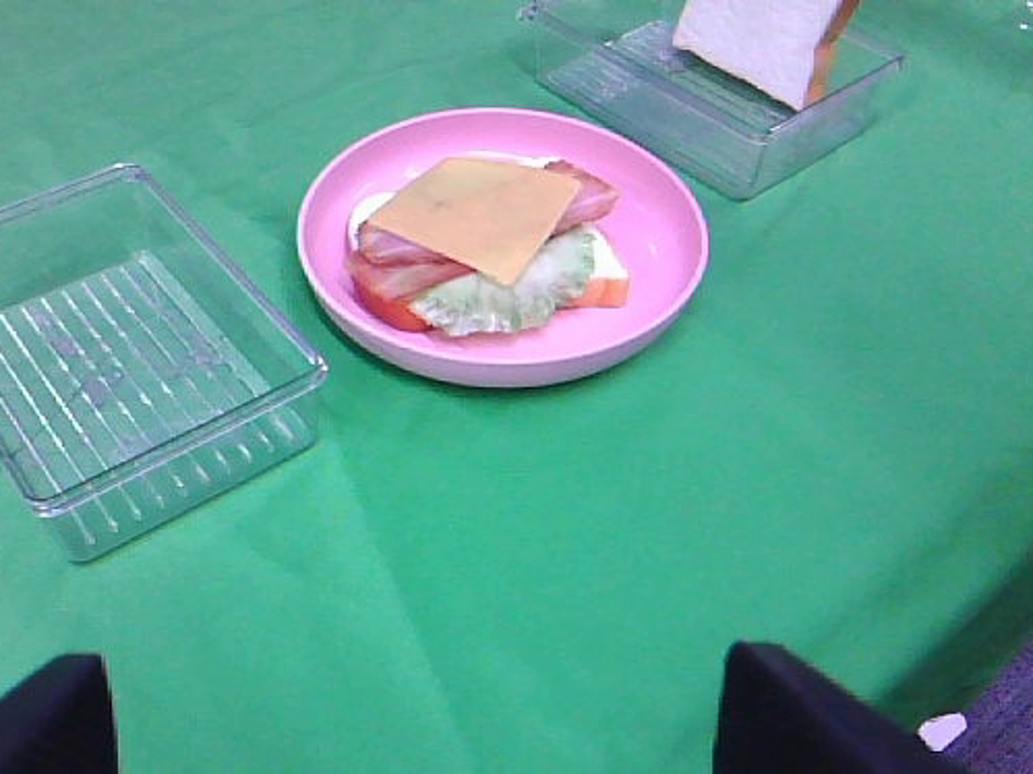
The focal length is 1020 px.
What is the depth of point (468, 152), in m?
0.596
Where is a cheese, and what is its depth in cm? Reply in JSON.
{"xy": [483, 212], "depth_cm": 52.7}
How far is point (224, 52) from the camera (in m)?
0.702
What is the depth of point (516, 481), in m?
0.457
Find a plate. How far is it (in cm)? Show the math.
Position in the image: (653, 226)
Opposite edges: (299, 247), (706, 247)
Span in the image = 706 - 299 = 407 px
Physical span ≈ 20.7 cm
Distance = focal length * physical span / span in the image = 1020 * 20.7 / 407 = 51.9 cm
